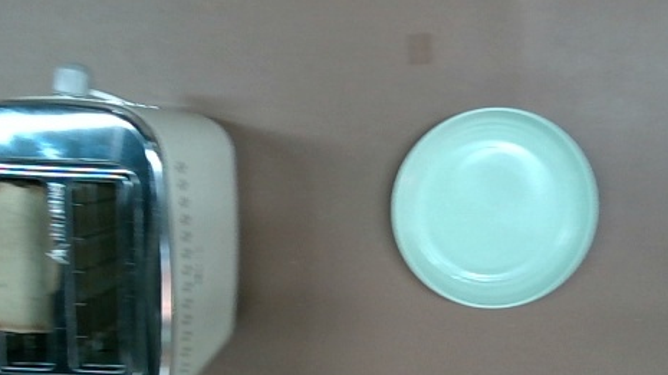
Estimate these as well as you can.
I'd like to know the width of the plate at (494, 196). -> 203mm.
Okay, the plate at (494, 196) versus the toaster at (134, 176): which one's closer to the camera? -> The toaster.
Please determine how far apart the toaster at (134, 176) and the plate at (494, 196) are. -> 330mm.
